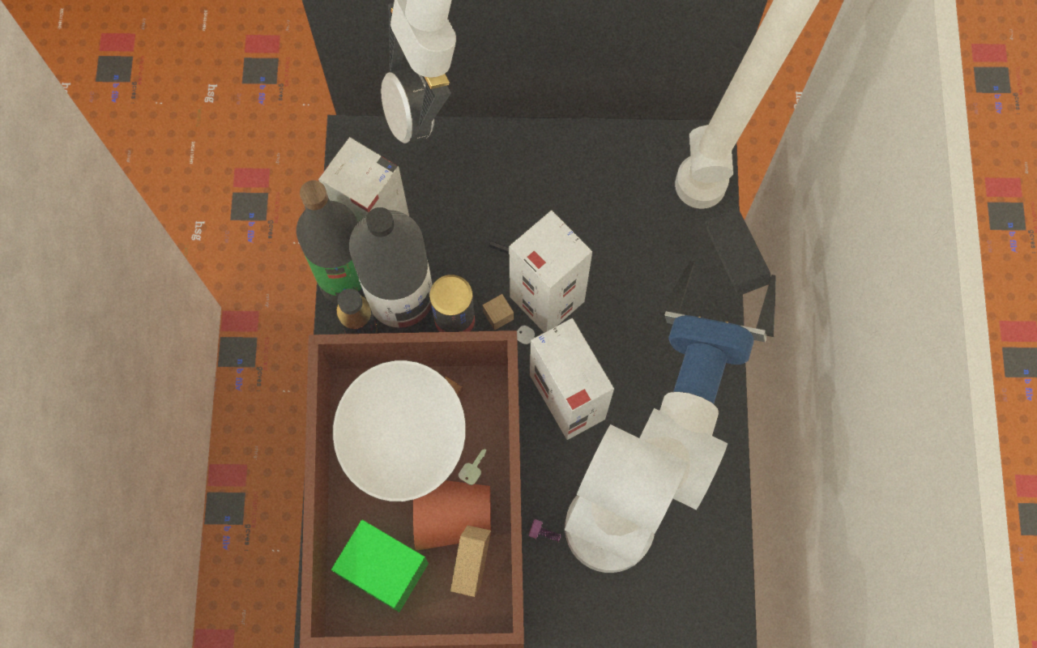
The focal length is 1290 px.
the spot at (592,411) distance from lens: 159 cm
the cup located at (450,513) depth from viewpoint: 157 cm
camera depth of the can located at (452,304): 160 cm
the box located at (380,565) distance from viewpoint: 157 cm
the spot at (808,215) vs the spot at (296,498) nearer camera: the spot at (808,215)
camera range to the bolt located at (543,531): 164 cm
